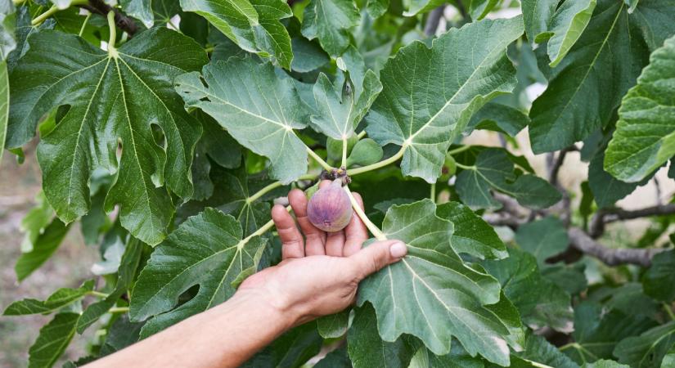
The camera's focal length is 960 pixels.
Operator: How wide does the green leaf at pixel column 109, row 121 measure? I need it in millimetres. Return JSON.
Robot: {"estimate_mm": 192}
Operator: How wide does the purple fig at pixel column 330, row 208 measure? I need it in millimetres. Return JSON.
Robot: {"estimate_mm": 41}
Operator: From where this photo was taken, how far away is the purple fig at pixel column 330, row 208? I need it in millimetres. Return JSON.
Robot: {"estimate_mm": 867}
